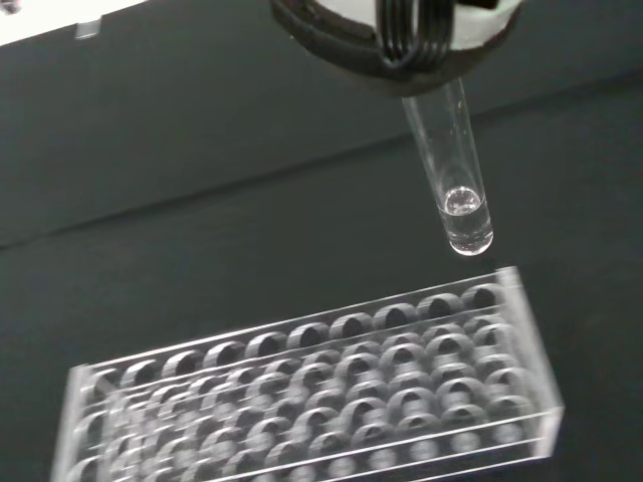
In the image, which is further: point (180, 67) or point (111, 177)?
point (180, 67)

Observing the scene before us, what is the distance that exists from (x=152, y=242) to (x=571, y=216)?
0.321m

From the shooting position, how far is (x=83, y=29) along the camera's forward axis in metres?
0.735

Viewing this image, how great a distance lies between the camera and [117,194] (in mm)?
549

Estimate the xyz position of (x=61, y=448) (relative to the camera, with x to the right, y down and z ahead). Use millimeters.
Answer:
(-174, 137, 411)

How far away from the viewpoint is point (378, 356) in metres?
0.392

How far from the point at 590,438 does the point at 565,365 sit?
4.4 centimetres

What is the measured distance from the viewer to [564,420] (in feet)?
1.149

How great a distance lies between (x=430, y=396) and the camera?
372mm

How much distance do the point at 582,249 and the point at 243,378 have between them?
0.239 meters

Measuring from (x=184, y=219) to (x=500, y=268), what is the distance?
0.257 m

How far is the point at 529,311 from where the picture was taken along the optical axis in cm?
39.3

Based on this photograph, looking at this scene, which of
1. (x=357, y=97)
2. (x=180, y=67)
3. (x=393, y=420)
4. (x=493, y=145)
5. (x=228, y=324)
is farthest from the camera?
(x=180, y=67)

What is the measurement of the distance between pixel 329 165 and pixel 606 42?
254 millimetres

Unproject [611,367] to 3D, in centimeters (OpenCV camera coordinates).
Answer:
(16.7, 7.3, 36.2)

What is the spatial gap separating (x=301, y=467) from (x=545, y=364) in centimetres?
15.7

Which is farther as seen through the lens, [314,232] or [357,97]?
[357,97]

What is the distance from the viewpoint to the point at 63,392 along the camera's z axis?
43.7 cm

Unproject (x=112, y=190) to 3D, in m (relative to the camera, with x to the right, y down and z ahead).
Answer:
(-0.190, -0.046, 0.554)

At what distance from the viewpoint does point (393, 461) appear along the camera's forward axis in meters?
0.354

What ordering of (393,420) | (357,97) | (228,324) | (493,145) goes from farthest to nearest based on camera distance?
(357,97) → (493,145) → (228,324) → (393,420)

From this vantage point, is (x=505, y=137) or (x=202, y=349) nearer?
(x=202, y=349)

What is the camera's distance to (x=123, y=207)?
0.537 metres
